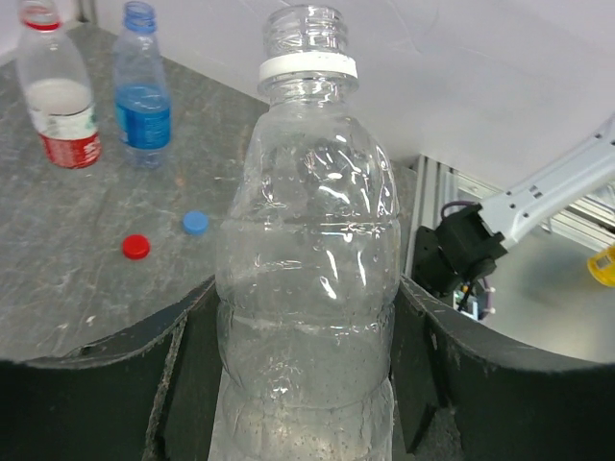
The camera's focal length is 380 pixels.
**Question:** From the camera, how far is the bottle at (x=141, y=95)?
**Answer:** 45.4 cm.

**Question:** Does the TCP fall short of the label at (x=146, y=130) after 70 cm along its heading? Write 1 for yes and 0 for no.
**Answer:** 0

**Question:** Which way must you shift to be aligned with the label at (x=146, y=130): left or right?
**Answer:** Left.

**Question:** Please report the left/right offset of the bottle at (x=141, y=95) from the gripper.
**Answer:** Left by 20.6 cm.

